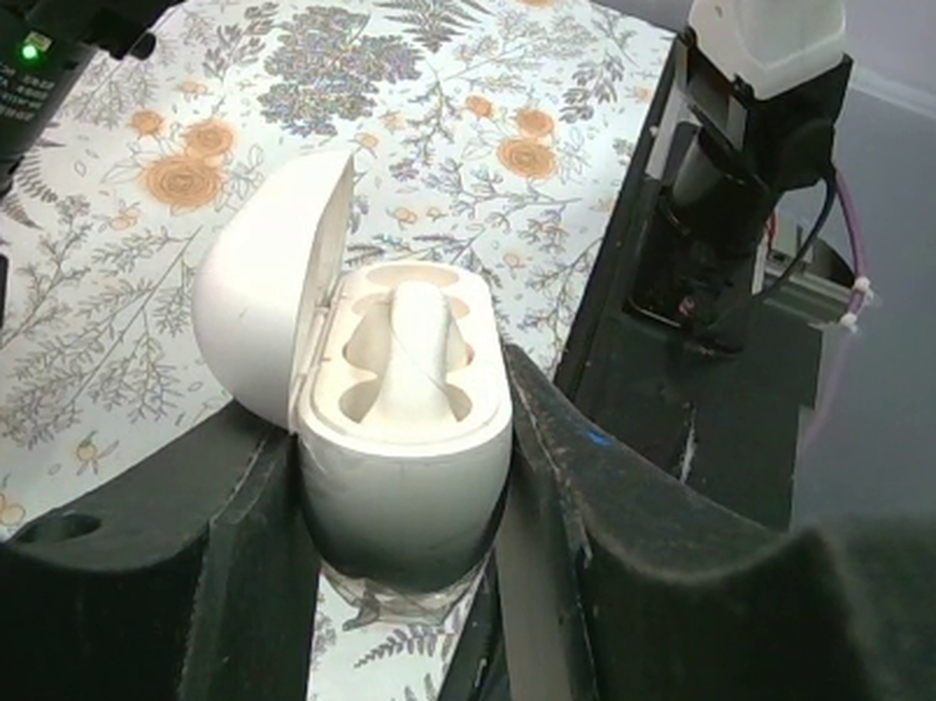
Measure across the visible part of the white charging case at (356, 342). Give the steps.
Physical size ~ 4.8 cm
Endpoints: (263, 187), (483, 552)
Size in the image = sqrt((483 - 263)**2 + (552 - 187)**2) = 426 px
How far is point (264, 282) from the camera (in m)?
0.094
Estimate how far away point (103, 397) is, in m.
0.418
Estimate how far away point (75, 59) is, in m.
0.294
